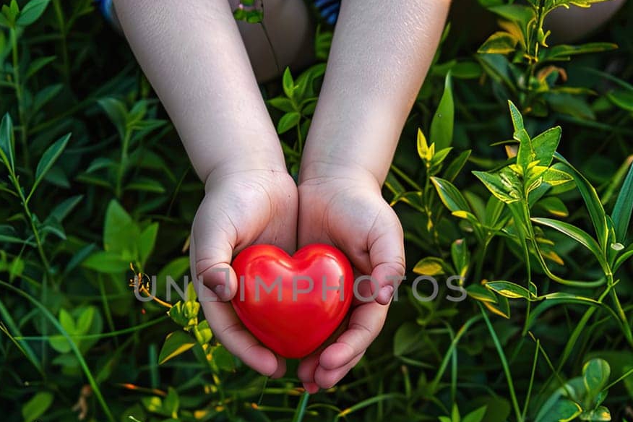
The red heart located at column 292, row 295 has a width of 7 centimetres.
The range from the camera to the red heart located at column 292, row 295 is 76 centimetres.
